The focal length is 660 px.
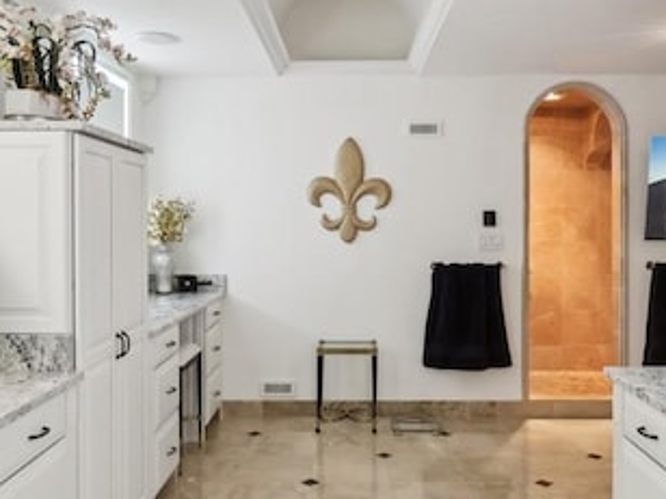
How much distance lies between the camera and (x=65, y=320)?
7.51 feet

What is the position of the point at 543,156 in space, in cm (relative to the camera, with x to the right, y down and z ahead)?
(191, -85, 592)

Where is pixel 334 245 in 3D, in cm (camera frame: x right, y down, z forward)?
(1, -4, 465)

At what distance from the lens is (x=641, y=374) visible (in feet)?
7.24

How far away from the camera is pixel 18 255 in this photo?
2.27 m

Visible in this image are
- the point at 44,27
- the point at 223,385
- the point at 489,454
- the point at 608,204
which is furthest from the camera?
the point at 608,204

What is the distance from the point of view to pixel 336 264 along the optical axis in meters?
4.66

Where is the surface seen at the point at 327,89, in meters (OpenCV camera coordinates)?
(-0.03, -1.12, 4.56)

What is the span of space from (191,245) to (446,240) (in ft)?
5.85

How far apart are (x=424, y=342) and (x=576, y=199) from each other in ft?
7.59

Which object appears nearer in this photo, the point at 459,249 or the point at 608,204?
the point at 459,249

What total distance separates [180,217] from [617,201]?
118 inches

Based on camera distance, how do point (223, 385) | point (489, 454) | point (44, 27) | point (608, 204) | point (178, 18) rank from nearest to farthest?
point (44, 27) → point (178, 18) → point (489, 454) → point (223, 385) → point (608, 204)

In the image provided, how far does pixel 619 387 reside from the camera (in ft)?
7.35

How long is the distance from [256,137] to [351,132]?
667 mm

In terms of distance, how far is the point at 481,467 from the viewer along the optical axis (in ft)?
12.5

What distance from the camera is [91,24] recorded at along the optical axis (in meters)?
2.63

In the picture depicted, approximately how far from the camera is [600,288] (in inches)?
234

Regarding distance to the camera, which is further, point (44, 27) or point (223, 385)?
point (223, 385)

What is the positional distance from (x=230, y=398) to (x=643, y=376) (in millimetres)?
3134

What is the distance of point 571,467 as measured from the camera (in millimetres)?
3807

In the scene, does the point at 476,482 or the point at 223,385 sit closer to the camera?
the point at 476,482

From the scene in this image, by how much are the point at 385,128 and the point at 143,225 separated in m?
2.07
